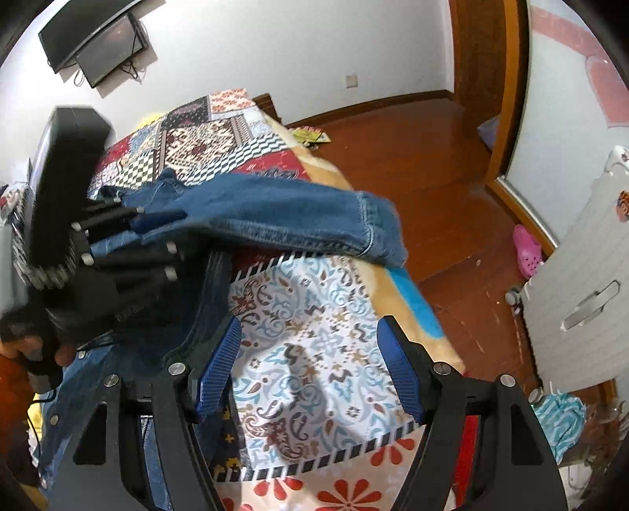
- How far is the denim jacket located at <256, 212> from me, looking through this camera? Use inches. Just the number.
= 8.1
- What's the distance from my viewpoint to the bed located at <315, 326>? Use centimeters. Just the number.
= 17.0
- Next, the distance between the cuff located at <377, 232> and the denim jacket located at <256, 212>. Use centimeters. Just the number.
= 11.2
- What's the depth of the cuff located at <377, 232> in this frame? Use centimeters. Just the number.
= 21.8
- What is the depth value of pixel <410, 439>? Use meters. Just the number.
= 0.114
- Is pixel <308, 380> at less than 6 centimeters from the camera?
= No
